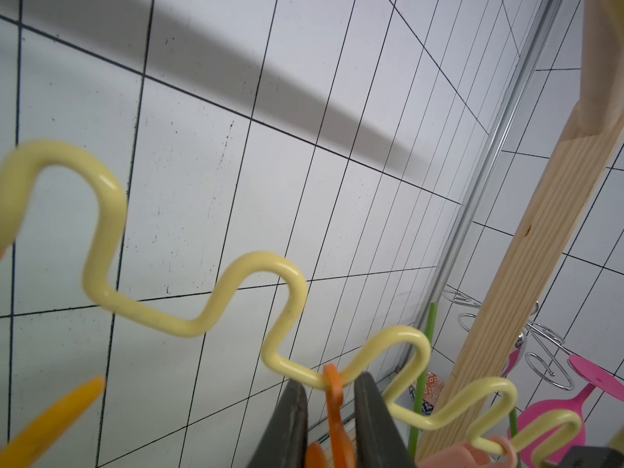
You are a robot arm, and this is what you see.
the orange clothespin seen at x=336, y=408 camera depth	8.5 cm.
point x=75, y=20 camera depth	14.9 cm.
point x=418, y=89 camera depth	35.5 cm.
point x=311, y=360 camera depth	42.0 cm.
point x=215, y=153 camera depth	21.8 cm.
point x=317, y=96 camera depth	25.8 cm.
